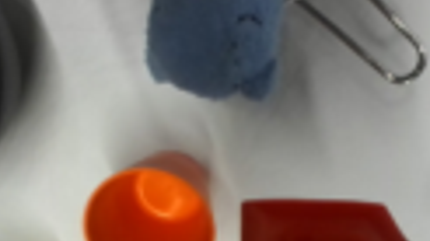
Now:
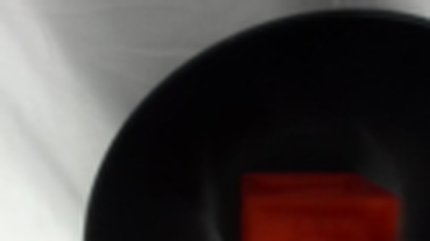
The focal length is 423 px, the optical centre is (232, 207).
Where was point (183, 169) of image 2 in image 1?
out of view
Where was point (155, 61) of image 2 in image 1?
out of view
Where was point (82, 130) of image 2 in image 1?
out of view
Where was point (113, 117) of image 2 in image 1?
out of view
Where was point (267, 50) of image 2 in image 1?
out of view
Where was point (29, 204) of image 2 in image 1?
out of view
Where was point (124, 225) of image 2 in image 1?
out of view
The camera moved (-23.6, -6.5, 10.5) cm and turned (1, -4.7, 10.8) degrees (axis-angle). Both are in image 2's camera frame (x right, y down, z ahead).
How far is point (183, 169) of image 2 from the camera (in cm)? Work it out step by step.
Same point in image 1: out of view, so can't triangulate
Depth ≈ 18.6 cm
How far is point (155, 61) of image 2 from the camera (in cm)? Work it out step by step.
Same point in image 1: out of view, so can't triangulate
Depth ≈ 18.7 cm
